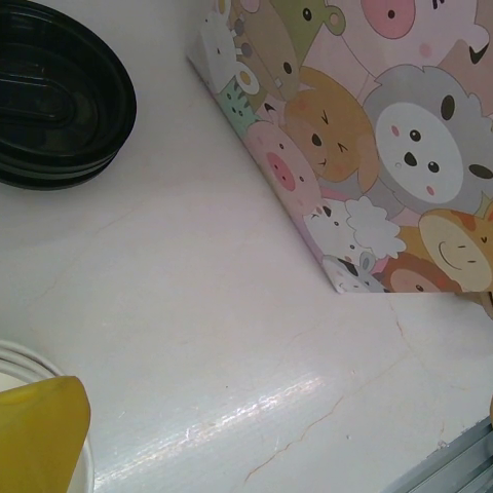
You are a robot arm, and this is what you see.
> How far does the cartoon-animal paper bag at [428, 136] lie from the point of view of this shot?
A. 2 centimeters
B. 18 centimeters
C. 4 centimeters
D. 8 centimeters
B
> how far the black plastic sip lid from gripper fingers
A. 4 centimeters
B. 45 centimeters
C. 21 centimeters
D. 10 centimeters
C
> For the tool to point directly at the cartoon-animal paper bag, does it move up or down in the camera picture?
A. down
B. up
B
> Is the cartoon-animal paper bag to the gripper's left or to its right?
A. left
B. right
B
